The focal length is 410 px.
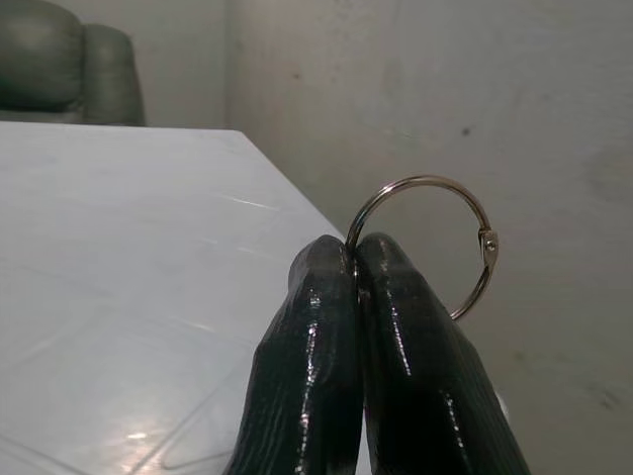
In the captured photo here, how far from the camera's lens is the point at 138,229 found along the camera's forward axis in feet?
1.448

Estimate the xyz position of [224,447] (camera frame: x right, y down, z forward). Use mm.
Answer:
(-51, 116, 230)

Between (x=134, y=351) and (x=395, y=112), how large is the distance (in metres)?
0.475

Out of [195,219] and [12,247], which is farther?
[195,219]

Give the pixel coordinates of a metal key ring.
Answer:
[485, 243]

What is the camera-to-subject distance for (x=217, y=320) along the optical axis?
0.324 metres

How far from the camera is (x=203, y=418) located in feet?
0.799

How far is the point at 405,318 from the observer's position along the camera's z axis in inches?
2.58

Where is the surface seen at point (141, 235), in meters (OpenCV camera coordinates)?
(-0.184, -0.002, 0.431)

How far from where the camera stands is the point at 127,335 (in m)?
0.299

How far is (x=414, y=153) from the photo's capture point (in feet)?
1.834

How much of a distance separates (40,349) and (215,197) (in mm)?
301

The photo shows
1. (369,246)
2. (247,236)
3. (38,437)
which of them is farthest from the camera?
(247,236)

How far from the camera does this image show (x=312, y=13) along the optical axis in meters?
0.850

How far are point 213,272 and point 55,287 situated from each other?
12.8cm

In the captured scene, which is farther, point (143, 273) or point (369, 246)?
point (143, 273)

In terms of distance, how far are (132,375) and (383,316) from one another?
24.9 centimetres

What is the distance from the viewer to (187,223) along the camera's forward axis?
46.5cm
